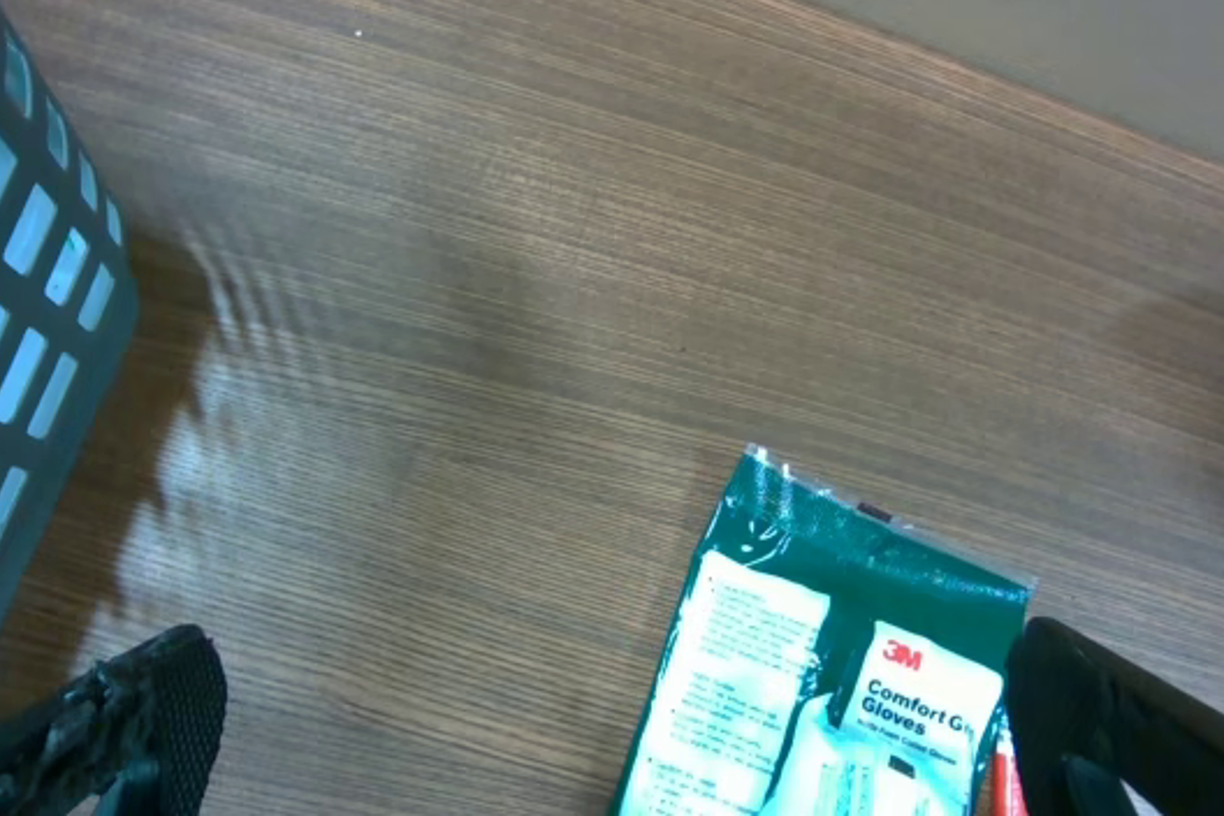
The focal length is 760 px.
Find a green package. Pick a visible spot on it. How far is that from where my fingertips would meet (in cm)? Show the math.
Where the fingertips would meet: pixel (608, 667), depth ≈ 9.5 cm
Green package: pixel (824, 708), depth ≈ 28.1 cm
Forward = object depth − fingertip depth = 28.1 − 9.5 = 18.6 cm
Right of the fingertips ≈ 7.9 cm
Down from the fingertips ≈ 8.1 cm
Straight-line distance = √(forward² + right² + down²) = √(18.6² + 7.9² + 8.1²) = 21.8 cm
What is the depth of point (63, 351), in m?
0.230
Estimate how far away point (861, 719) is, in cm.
28.1
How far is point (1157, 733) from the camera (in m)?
0.070
